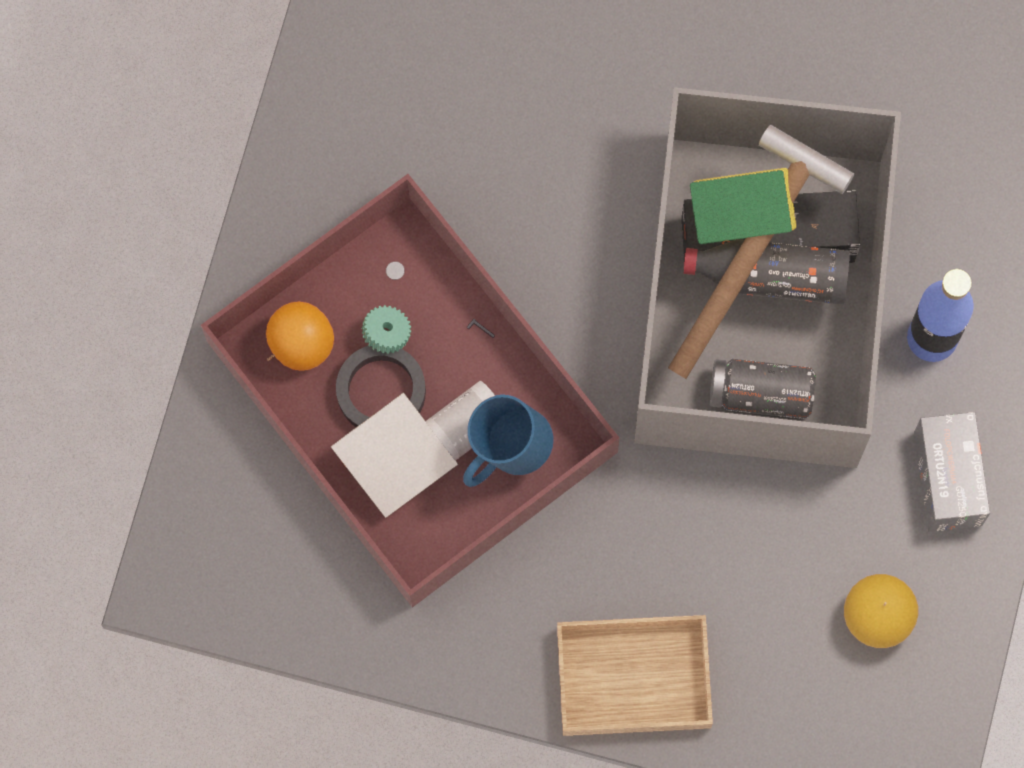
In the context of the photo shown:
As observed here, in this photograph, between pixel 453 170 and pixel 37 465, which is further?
pixel 37 465

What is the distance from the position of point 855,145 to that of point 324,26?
2.147ft

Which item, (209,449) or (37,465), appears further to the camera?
(37,465)

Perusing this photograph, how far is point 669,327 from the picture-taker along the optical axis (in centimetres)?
379.5

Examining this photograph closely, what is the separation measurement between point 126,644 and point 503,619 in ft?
3.531

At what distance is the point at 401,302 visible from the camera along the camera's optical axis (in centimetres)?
380.6

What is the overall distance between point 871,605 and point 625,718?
30.8 centimetres

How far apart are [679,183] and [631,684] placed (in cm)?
60.3

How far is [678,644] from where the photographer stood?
370.3 centimetres

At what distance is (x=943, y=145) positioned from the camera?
3851mm

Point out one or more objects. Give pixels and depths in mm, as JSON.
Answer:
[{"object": "jar", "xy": [763, 388], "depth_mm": 3715}, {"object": "bottle", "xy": [941, 317], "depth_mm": 3633}]

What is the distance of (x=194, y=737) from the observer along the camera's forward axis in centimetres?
460.5

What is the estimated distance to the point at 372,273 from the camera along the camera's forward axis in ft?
12.517

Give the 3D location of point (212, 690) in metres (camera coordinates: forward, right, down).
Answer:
(4.621, -0.428, 0.438)

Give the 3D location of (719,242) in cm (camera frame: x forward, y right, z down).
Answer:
(374.4, 24.0, -16.4)

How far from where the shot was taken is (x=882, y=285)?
363.2 centimetres

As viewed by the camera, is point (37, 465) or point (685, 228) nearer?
point (685, 228)

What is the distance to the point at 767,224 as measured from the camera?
11.981ft
